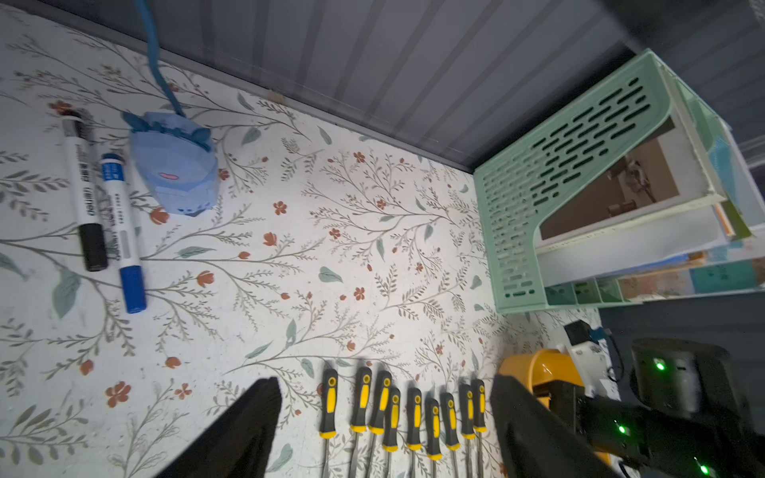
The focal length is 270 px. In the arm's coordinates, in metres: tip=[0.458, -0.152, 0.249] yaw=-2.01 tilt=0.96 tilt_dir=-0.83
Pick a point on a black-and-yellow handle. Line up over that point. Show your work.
Black-and-yellow handle: at (328, 432)
Spot straight below the gripper: (278, 369)
Error right in the picture ≈ 0.055 m
Error up in the picture ≈ -0.057 m
Picture right, in the arm's axes = (cos(yaw), sin(yaw)) = (cos(-2.01), sin(-2.01)) = (-0.425, -0.905)
Picture up, in the arm's axes = (-sin(yaw), cos(yaw)) = (0.905, -0.425)
Move = error right * picture right + error up * picture up = 0.055 * (-0.425, -0.905) + (-0.057) * (0.905, -0.425) = (-0.075, -0.026) m
New position = tip + move = (0.458, -0.152) + (-0.075, -0.026) = (0.383, -0.178) m
Distance to move = sqrt((-0.075)^2 + (-0.026)^2) = 0.079 m
Lined up before the move (within 0.02 m)? 0.079 >= 0.02, so no
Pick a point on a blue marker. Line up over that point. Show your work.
Blue marker: at (112, 163)
Spot straight below the gripper: (278, 369)
Error right in the picture ≈ -0.172 m
Error up in the picture ≈ 0.166 m
Picture right, in the arm's axes = (cos(yaw), sin(yaw)) = (cos(-2.01), sin(-2.01)) = (-0.425, -0.905)
Picture up, in the arm's axes = (-sin(yaw), cos(yaw)) = (0.905, -0.425)
Move = error right * picture right + error up * picture up = -0.172 * (-0.425, -0.905) + 0.166 * (0.905, -0.425) = (0.223, 0.085) m
New position = tip + move = (0.458, -0.152) + (0.223, 0.085) = (0.681, -0.067) m
Distance to move = sqrt(0.223^2 + 0.085^2) = 0.239 m
Lined up before the move (within 0.02 m)? 0.239 >= 0.02, so no
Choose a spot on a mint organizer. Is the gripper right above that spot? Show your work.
Mint organizer: at (532, 178)
Spot straight below the gripper: (278, 369)
Error right in the picture ≈ 0.322 m
Error up in the picture ≈ 0.248 m
Picture right, in the arm's axes = (cos(yaw), sin(yaw)) = (cos(-2.01), sin(-2.01)) = (-0.425, -0.905)
Picture up, in the arm's axes = (-sin(yaw), cos(yaw)) = (0.905, -0.425)
Move = error right * picture right + error up * picture up = 0.322 * (-0.425, -0.905) + 0.248 * (0.905, -0.425) = (0.088, -0.397) m
New position = tip + move = (0.458, -0.152) + (0.088, -0.397) = (0.546, -0.549) m
Distance to move = sqrt(0.088^2 + (-0.397)^2) = 0.407 m
Lined up (within 0.02 m)? 0.407 >= 0.02, so no
